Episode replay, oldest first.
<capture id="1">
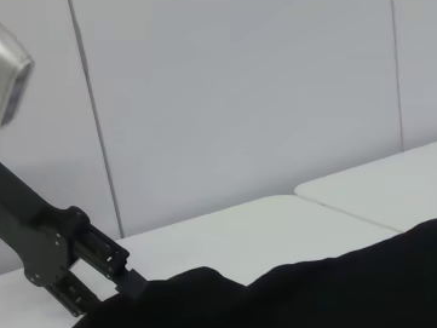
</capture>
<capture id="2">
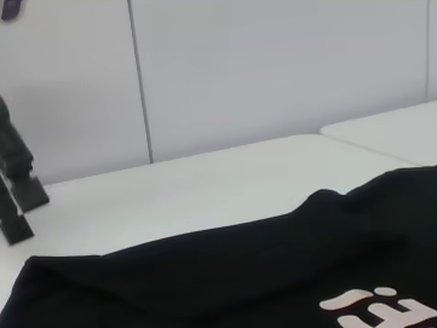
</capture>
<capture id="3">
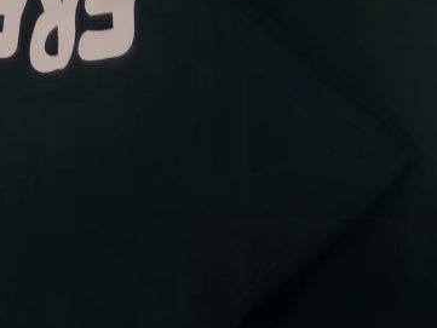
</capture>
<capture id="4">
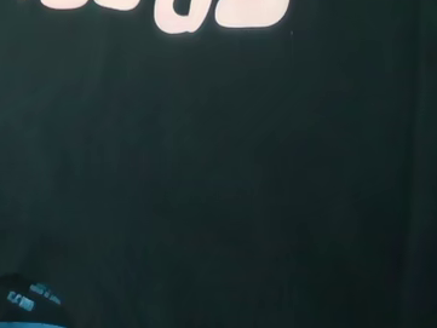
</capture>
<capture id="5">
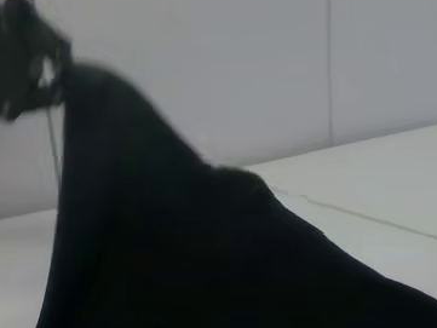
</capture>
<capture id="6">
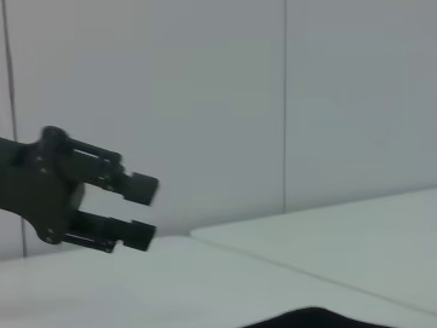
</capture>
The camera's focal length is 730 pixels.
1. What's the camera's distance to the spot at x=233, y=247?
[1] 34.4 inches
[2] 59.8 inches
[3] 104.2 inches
[1]
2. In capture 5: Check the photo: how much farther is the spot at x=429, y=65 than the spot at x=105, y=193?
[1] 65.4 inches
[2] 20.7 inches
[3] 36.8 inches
[2]
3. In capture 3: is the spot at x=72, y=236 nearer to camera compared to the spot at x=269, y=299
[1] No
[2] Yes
[1]
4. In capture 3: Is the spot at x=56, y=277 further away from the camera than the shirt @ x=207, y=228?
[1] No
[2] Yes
[2]
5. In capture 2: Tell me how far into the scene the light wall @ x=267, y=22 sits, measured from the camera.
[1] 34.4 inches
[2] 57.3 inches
[1]
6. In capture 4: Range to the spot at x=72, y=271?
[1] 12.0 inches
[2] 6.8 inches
[1]
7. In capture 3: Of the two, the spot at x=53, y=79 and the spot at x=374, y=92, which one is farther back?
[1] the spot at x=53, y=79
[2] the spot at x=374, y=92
[1]
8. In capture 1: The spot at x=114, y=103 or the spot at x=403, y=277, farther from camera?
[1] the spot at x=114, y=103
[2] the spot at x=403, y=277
[1]
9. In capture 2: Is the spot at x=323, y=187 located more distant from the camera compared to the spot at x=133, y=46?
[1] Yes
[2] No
[2]
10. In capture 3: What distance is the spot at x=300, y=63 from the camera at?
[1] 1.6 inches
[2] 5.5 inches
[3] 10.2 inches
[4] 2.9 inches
[3]
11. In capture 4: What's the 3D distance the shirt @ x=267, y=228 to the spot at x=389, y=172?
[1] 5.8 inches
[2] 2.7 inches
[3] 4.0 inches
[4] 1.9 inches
[4]
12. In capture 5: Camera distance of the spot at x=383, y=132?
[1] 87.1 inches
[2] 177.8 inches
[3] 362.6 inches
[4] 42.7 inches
[4]
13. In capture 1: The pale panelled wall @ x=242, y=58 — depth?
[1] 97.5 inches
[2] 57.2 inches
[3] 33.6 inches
[3]
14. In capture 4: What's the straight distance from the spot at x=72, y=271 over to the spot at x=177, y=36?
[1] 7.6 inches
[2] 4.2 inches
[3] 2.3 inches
[2]
